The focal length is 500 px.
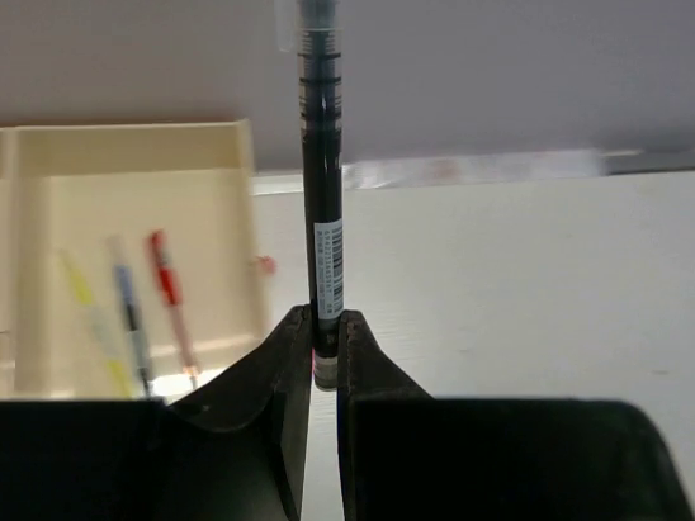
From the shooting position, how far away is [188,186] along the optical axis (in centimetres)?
44.0

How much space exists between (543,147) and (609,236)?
0.388 feet

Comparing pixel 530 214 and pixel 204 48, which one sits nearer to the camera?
pixel 204 48

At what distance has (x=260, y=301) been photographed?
0.380 m

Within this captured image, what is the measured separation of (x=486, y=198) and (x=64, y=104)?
38.0 centimetres

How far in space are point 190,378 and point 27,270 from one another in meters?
0.141

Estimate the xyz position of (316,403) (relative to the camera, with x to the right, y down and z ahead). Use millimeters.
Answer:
(-25, 117, 405)

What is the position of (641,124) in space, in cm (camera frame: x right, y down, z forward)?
(31.8, -14.7, 53.6)

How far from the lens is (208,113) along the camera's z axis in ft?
1.269

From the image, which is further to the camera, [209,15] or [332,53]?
[209,15]

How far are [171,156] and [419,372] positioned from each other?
0.281 metres

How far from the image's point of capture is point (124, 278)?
0.400m

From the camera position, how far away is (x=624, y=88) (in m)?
0.457

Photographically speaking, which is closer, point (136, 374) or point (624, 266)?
point (136, 374)

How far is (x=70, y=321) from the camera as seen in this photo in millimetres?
383

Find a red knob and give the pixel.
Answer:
(264, 263)

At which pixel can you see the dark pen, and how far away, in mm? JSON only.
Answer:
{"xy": [320, 145], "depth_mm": 110}

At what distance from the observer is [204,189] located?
442 mm

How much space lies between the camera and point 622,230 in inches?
20.94
